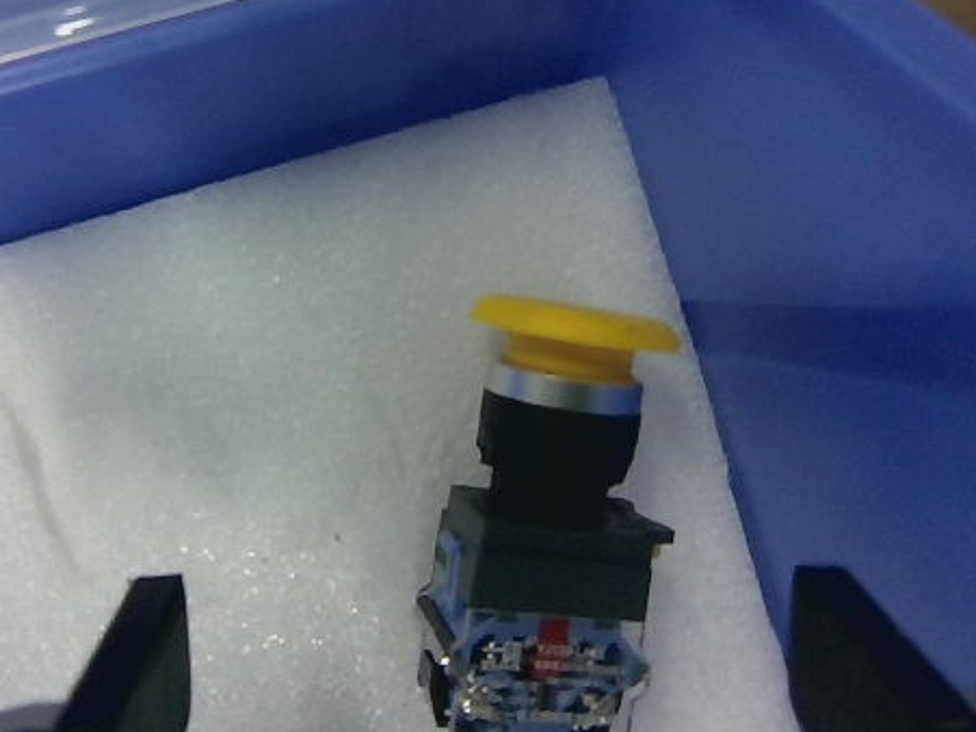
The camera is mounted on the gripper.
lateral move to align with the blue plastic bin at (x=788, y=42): 1.7in right
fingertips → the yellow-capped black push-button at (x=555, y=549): 0.7in
